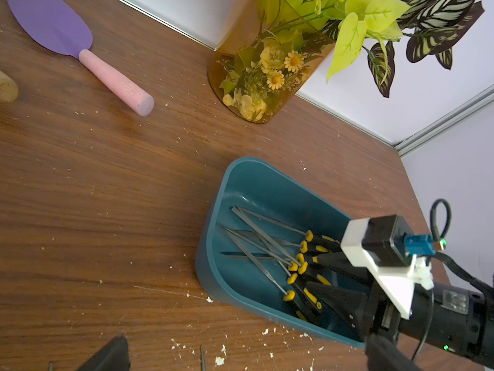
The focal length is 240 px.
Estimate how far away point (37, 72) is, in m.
0.271
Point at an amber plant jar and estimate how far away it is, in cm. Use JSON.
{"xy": [273, 48], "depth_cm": 33.1}
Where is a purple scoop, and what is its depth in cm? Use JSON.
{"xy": [45, 16], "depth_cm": 29.5}
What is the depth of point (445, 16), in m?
0.265
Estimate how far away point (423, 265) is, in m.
0.198
